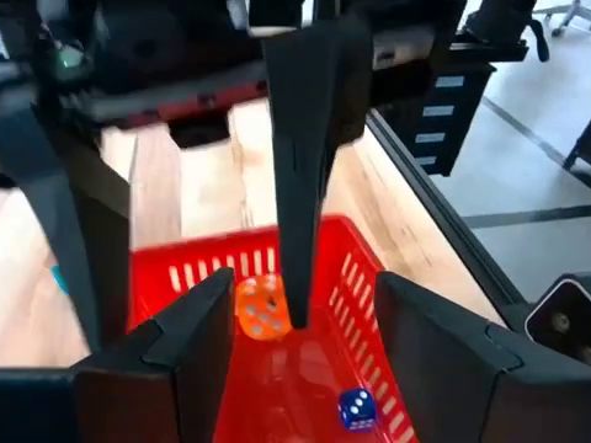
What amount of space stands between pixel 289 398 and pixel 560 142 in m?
2.544

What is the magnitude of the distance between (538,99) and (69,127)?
10.185 ft

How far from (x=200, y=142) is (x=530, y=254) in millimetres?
1665

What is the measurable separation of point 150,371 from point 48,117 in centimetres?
9.5

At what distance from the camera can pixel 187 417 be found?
6.6cm

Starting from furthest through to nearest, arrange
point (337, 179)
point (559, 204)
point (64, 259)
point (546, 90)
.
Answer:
1. point (546, 90)
2. point (559, 204)
3. point (337, 179)
4. point (64, 259)

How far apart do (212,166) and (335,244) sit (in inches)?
6.75

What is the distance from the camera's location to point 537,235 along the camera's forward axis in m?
1.628

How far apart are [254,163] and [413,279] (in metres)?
0.169

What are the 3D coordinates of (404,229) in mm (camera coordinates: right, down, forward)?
(78, 6, 294)

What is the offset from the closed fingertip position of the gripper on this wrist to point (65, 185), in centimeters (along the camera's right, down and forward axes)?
(-7.0, -3.1, 0.2)

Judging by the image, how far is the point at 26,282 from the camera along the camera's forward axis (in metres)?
0.235

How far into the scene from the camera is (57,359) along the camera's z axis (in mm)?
199

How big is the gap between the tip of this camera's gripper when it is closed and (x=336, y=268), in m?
0.108

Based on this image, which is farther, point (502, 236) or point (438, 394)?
point (502, 236)

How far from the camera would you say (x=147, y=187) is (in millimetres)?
315

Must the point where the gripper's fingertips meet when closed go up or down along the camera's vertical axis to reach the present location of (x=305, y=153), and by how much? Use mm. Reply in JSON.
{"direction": "up", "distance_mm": 39}

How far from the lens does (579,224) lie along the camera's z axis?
66.68 inches

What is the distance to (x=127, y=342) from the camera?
0.217 ft

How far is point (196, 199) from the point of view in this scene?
0.307 meters

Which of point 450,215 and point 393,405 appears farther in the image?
point 450,215

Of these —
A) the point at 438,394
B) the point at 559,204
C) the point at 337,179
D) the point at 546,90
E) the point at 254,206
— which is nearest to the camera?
the point at 438,394

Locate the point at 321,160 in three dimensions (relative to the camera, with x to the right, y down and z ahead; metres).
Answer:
(0.007, -0.017, 0.112)

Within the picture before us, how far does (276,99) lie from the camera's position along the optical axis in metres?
0.110

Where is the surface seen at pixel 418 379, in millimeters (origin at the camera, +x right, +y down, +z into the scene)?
(25, 33, 83)

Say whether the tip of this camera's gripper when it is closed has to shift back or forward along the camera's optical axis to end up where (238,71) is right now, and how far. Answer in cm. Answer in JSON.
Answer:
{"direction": "forward", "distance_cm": 2.2}

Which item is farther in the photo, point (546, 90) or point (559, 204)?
point (546, 90)
